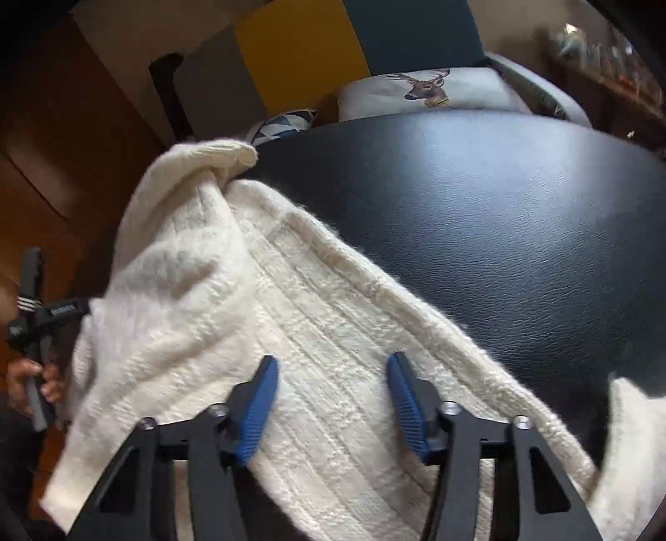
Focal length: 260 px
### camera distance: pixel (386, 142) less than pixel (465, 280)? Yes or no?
no

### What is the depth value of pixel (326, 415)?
10.7 cm

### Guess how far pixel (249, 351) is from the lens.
13.4 cm

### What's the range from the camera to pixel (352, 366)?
11.9 cm

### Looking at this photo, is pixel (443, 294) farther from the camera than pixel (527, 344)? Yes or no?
yes

